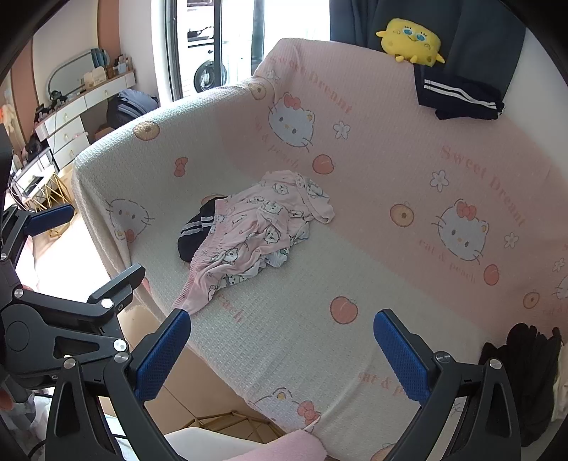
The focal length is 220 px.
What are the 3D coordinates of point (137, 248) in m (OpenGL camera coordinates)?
(-0.319, -0.003, -0.405)

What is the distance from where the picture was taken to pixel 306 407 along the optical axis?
27.4cm

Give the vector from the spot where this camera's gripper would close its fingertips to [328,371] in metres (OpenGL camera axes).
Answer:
(0.070, -0.164, -0.184)

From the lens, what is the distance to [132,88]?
0.920m

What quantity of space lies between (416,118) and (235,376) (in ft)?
2.083

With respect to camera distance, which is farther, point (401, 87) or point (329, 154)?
point (329, 154)

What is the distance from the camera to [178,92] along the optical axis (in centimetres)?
128.3

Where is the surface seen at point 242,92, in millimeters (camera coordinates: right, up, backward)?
(-110, 411, -477)

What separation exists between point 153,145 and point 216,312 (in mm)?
355

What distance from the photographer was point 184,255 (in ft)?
1.310

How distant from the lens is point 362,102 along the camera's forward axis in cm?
43.1

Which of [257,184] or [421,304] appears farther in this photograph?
[257,184]

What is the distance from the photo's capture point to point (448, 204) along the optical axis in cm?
40.3

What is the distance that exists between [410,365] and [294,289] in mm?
328

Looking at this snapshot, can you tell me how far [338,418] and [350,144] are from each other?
1.890 feet

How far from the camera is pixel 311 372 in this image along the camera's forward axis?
0.311 metres

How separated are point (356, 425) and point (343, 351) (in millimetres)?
136

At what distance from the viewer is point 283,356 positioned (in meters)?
0.325

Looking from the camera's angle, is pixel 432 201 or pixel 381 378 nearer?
pixel 381 378

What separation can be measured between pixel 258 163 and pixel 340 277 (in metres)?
0.388

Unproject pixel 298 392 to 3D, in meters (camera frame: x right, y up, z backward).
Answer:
(0.021, -0.225, -0.291)

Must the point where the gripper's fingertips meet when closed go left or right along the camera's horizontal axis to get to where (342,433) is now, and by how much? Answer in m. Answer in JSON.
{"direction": "right", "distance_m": 0.087}

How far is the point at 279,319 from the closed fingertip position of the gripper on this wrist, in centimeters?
24.8

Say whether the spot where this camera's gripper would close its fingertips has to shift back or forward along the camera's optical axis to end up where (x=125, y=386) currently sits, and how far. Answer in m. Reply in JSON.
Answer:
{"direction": "back", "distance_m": 0.081}

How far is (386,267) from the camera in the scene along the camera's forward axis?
0.431 metres
